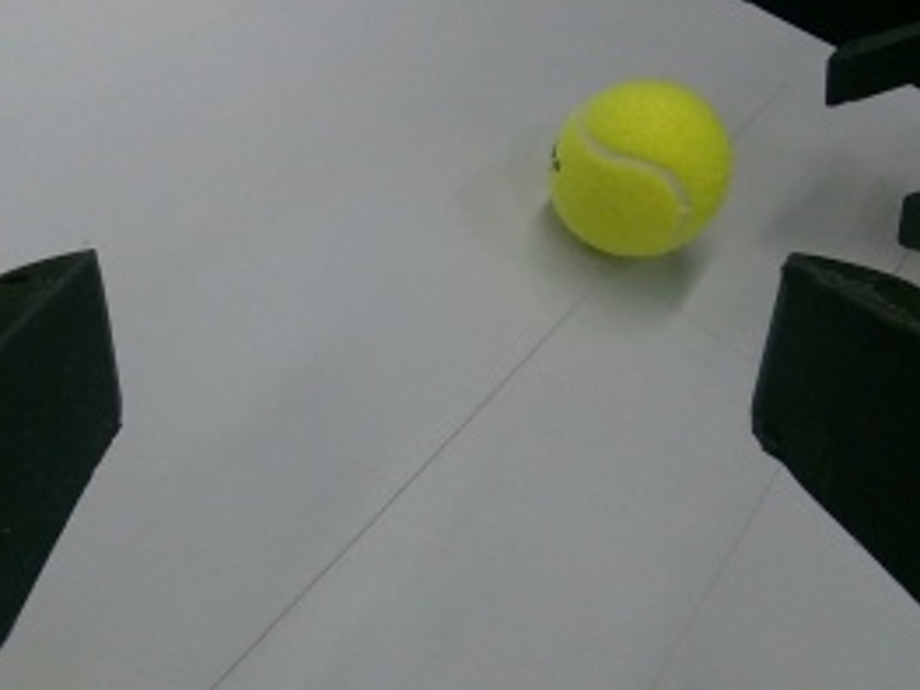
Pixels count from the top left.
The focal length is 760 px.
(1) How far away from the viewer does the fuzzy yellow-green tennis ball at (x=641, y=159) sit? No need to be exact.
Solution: 0.26 meters.
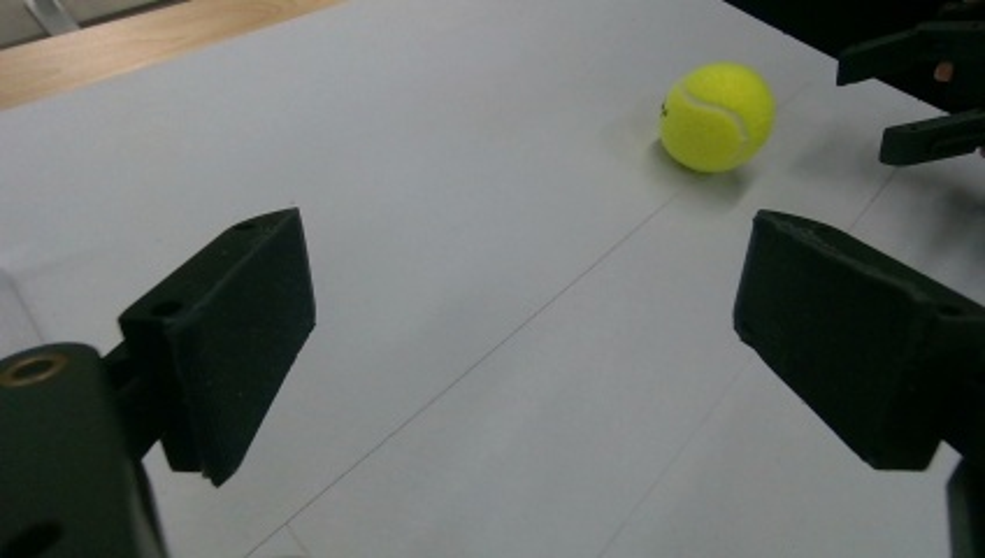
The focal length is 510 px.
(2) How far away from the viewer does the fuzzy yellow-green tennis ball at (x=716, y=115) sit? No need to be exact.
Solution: 0.29 meters.
